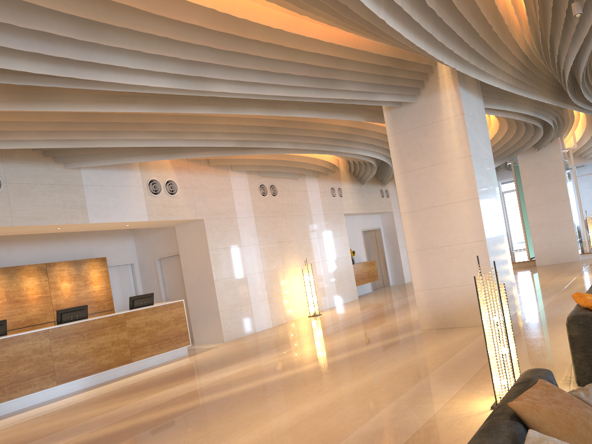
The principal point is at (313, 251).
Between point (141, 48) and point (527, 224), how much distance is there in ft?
48.1

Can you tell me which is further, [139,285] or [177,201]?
[139,285]

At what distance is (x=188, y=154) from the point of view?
8.95 metres

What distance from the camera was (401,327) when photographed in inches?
343

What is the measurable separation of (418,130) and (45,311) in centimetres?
770

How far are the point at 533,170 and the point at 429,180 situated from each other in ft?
31.5

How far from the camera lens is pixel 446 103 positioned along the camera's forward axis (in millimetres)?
7625

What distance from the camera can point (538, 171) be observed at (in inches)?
624

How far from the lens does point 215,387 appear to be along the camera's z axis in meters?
6.48

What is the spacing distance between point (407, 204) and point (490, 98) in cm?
268

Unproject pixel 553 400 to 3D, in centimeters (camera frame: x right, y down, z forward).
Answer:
(107, 66, 229)

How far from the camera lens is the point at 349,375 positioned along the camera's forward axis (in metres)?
5.92

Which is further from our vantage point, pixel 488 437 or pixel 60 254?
pixel 60 254

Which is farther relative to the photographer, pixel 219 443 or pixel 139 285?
pixel 139 285

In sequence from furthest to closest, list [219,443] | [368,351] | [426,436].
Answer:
[368,351], [219,443], [426,436]

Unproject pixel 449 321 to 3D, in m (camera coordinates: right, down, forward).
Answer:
(2.08, 1.07, 7.87)

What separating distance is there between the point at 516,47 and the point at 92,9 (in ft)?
19.6

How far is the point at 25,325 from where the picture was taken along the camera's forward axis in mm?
9557

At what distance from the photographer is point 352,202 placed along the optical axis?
630 inches

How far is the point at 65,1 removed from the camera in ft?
14.0

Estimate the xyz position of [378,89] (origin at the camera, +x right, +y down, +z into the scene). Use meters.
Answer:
(0.93, -2.31, 7.31)

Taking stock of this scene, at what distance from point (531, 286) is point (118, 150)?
349 inches

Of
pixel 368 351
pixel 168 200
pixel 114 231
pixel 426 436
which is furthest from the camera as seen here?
pixel 114 231
